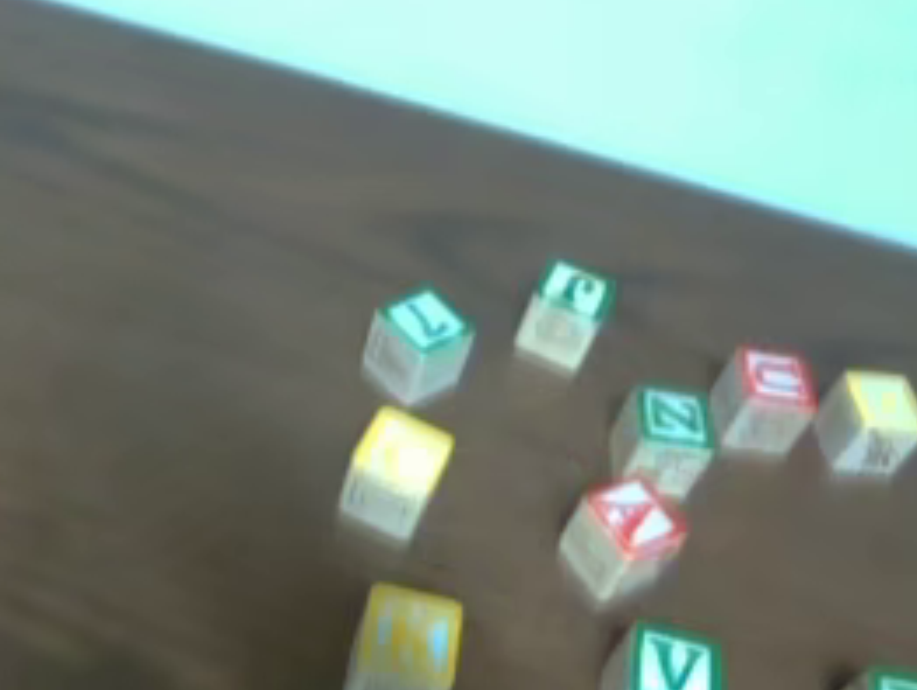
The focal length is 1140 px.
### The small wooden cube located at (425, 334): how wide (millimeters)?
Approximately 43 mm

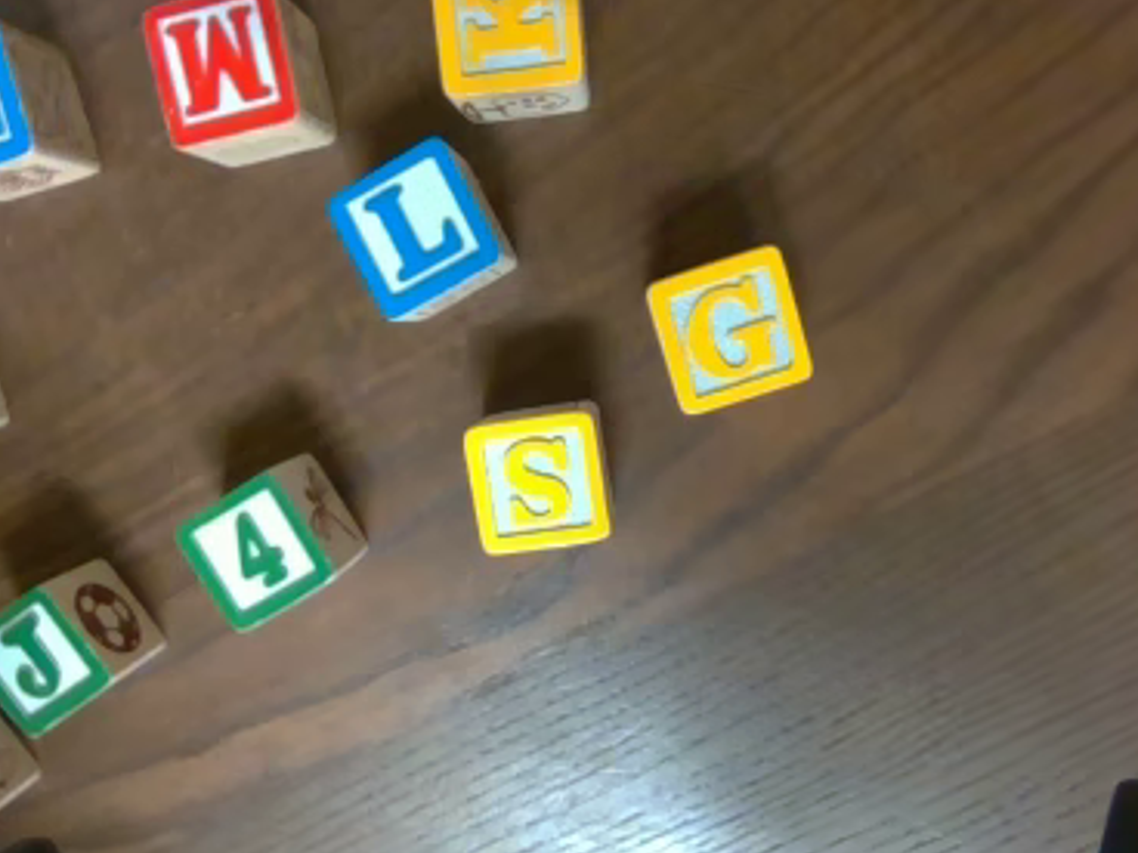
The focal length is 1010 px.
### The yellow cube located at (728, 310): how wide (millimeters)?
Approximately 30 mm

